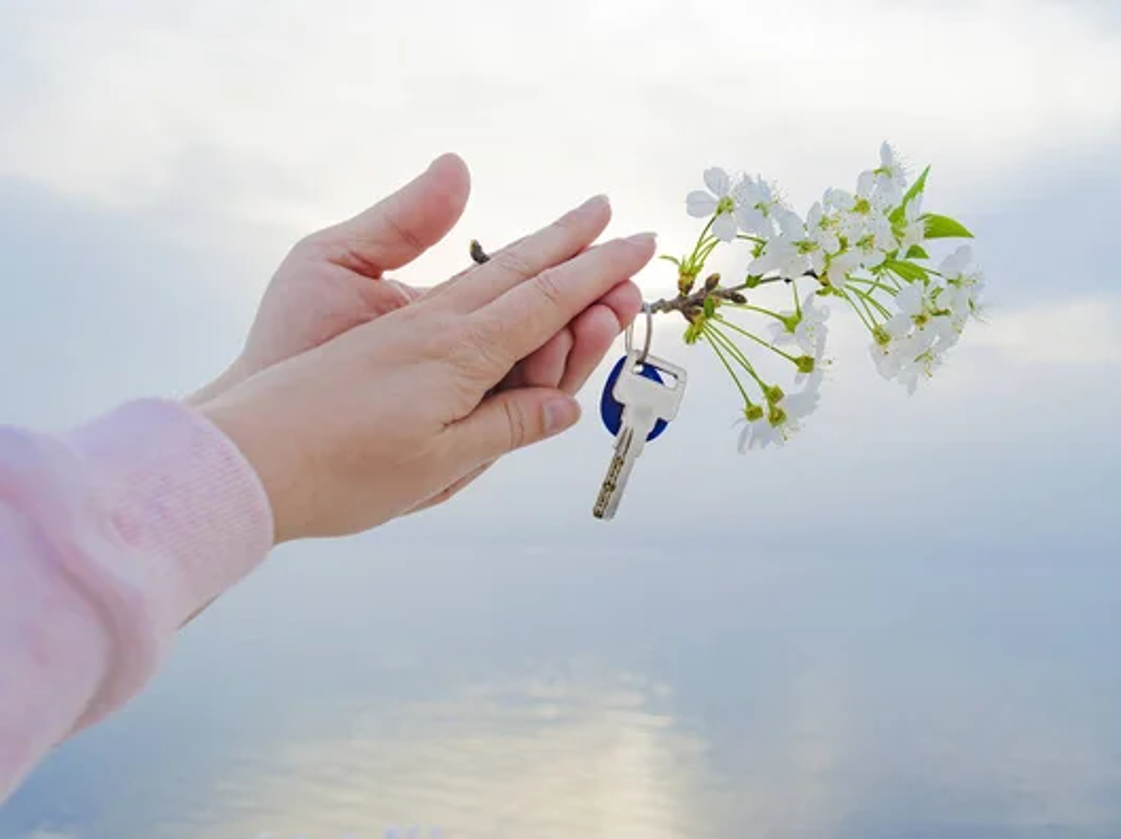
How wide is the key with blue plastic head seen at [638, 420], so I know how far to open the claw, in mm? Format: JSON
Answer: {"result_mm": 22}
Figure out the length of the key with blue plastic head seen at [638, 420]. I need it in mm. Format: JSON
Answer: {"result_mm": 60}
